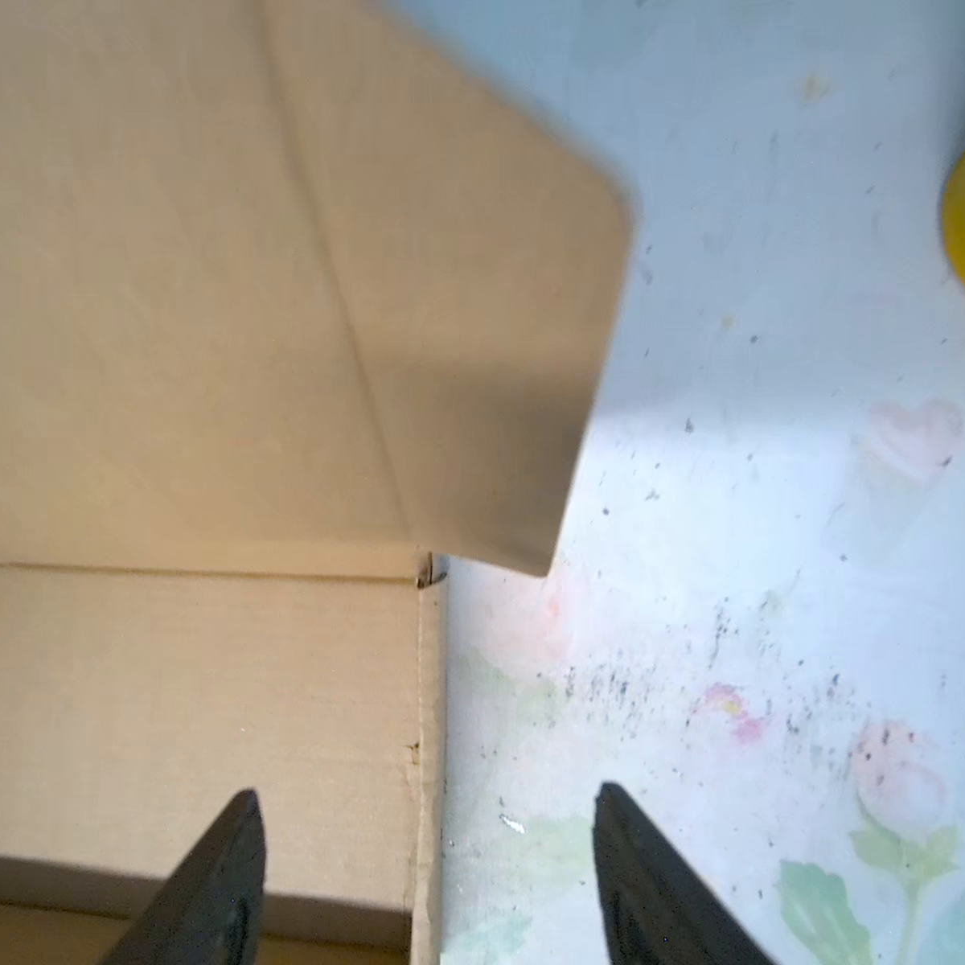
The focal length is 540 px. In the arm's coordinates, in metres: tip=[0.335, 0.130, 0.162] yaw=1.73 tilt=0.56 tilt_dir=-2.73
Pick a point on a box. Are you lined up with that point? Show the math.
Box: pixel (126, 306)
Going straight down, the gripper lands at: (466, 651)
Gap right in the picture ≈ -0.046 m
Gap up in the picture ≈ 0.081 m
Picture right, in the arm's axes = (cos(yaw), sin(yaw)) = (cos(1.73), sin(1.73)) = (-0.159, 0.987)
Picture up, in the arm's axes = (-sin(yaw), cos(yaw)) = (-0.987, -0.159)
Move = gap right × picture right + gap up × picture up = -0.046 × (-0.159, 0.987) + 0.081 × (-0.987, -0.159) = (-0.073, -0.058) m
Goal = tip + move = (0.335, 0.130) + (-0.073, -0.058) = (0.262, 0.072) m
Distance to move = √((-0.073)² + (-0.058)²) = 0.093 m
Lined up (within 0.02 m)? 0.093 ≥ 0.02, so no
